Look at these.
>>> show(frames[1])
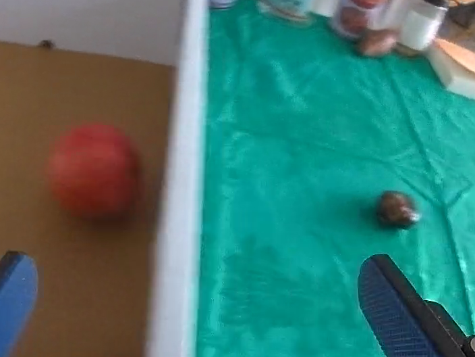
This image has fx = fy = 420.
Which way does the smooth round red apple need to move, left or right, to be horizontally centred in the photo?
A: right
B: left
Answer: A: right
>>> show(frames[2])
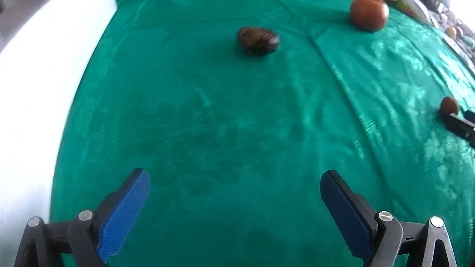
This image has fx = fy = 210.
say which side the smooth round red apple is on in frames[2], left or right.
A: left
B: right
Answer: B: right
